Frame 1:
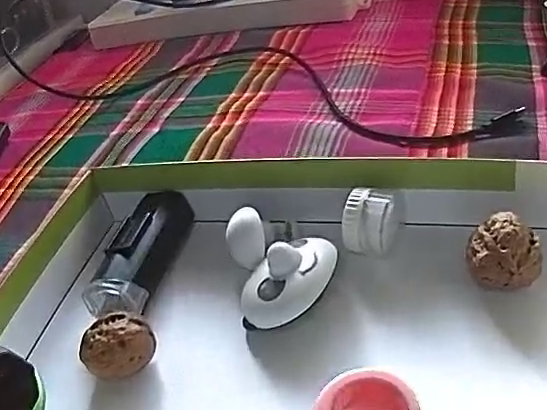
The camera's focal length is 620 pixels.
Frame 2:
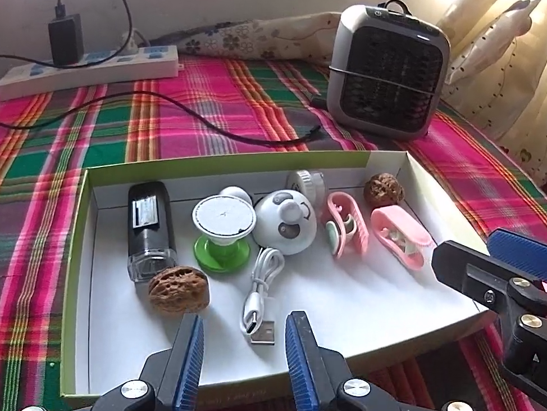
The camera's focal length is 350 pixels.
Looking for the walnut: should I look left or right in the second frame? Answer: left
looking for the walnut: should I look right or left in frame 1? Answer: right
